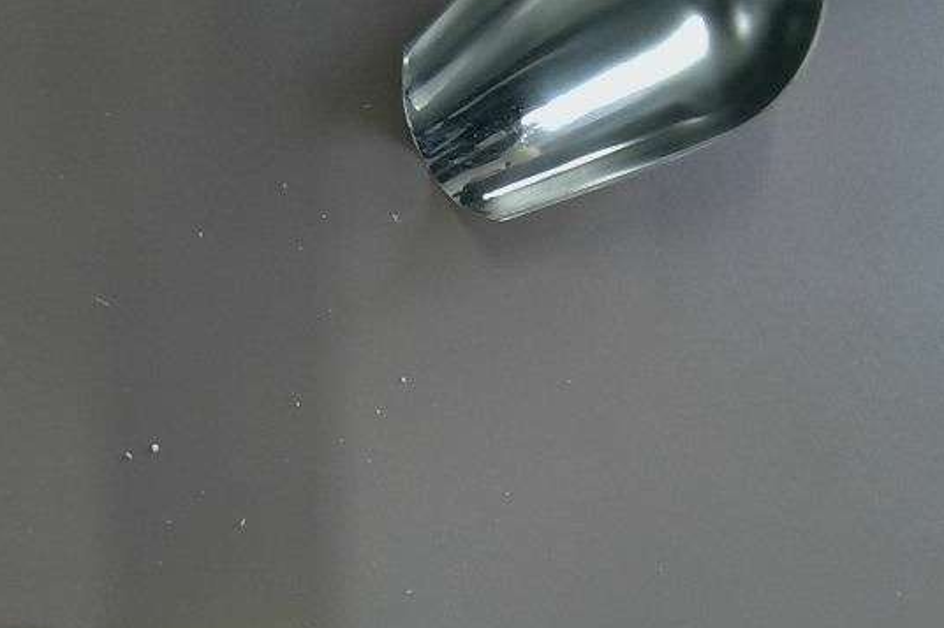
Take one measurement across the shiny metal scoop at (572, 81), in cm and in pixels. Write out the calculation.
Physical size ≈ 13.6 cm
Endpoints: (402, 81), (789, 81)
Size in the image = 789 - 402 = 387 px
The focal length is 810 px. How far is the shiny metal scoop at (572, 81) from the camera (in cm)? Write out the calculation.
Depth = focal length × physical size / size in the image = 810 × 13.6 / 387 = 28.5 cm
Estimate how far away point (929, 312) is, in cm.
32.1
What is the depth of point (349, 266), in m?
0.320
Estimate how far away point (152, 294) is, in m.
0.322
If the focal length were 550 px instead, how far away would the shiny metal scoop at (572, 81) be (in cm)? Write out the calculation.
Depth = focal length × physical size / size in the image = 550 × 13.6 / 387 = 19.3 cm
